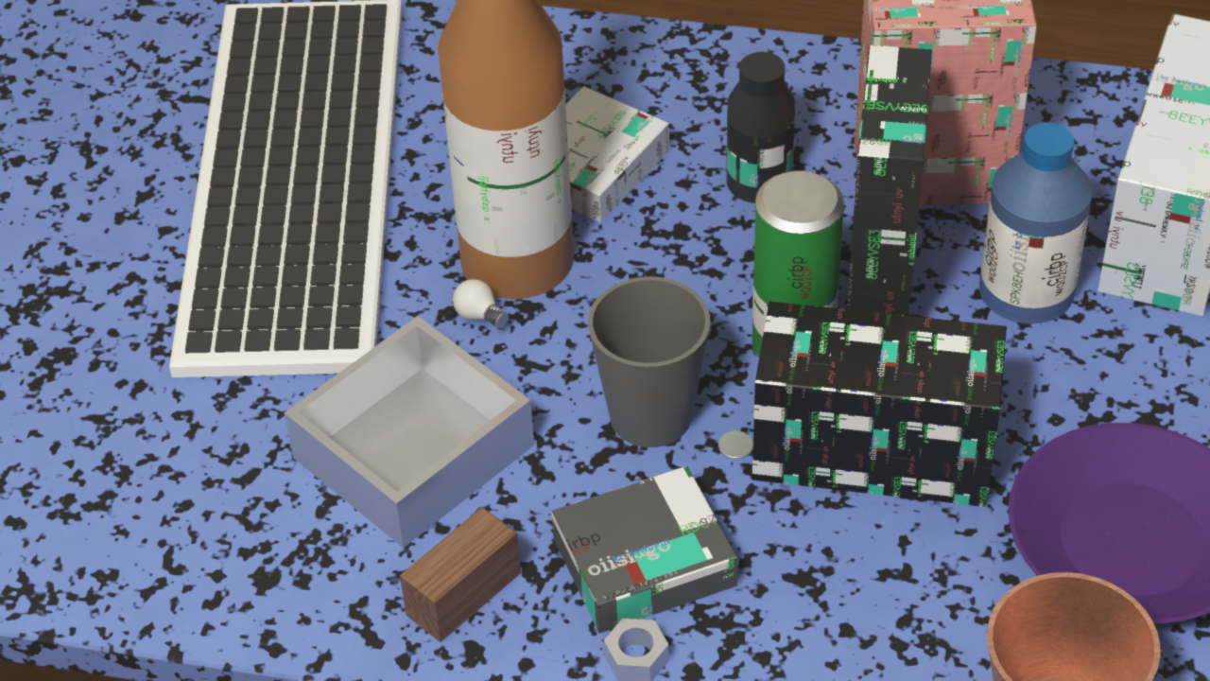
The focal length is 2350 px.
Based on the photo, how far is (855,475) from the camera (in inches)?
55.76

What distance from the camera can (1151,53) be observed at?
110.62 inches

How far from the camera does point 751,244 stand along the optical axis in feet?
5.162

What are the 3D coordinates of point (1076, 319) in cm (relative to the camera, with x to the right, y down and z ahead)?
(30.5, -1.4, 151.9)

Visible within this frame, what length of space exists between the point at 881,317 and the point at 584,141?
0.981 feet

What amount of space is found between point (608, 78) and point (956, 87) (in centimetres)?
28.6

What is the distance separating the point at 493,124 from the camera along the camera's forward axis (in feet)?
4.694

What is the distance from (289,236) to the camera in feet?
5.141

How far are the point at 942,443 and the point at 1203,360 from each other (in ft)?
0.717

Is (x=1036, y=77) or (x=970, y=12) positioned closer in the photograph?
(x=970, y=12)

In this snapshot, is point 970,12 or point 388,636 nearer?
point 388,636

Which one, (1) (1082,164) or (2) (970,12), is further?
(1) (1082,164)

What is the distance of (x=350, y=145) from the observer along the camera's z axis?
64.17 inches

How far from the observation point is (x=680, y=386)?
1412 millimetres

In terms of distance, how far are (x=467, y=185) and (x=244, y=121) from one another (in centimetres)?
24.2

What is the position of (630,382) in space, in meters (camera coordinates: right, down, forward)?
(0.016, 0.025, 1.402)

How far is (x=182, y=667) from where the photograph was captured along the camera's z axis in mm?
1365
